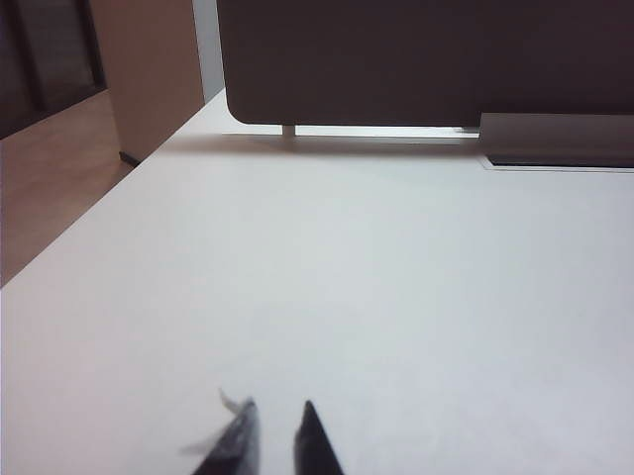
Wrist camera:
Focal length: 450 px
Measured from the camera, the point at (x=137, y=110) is 2.23 metres away.
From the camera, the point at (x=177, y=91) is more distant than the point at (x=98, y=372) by 1.62 metres.
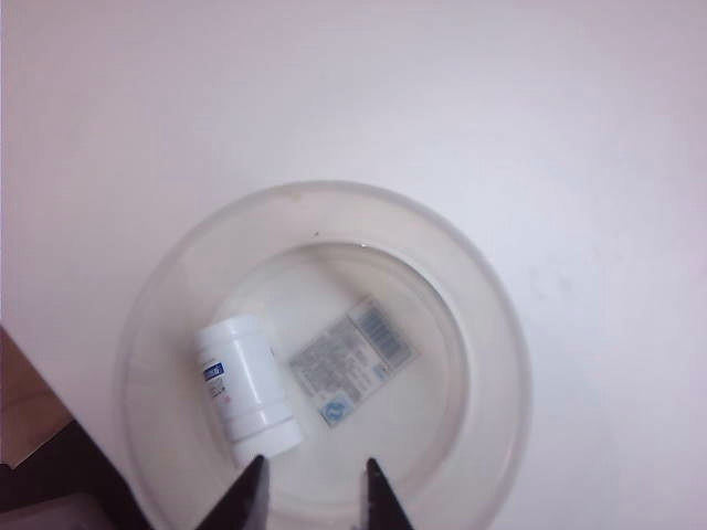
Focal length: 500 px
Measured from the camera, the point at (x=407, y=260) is 0.27 metres away.
